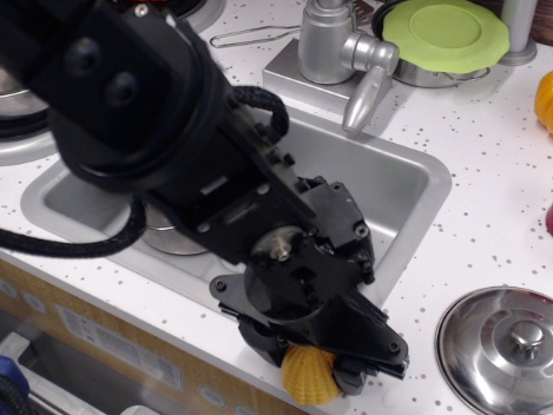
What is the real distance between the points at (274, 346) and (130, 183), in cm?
22.6
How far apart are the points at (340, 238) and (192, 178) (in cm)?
8.6
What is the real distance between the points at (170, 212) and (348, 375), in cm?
16.8
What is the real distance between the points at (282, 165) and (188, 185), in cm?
3.5
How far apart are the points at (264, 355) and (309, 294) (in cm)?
12.5
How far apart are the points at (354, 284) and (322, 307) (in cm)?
2.0
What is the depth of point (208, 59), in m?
0.18
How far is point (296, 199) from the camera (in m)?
0.23
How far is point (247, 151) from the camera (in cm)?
21.1
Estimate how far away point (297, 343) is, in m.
0.34
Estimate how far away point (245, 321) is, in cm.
36.4
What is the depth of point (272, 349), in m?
0.39
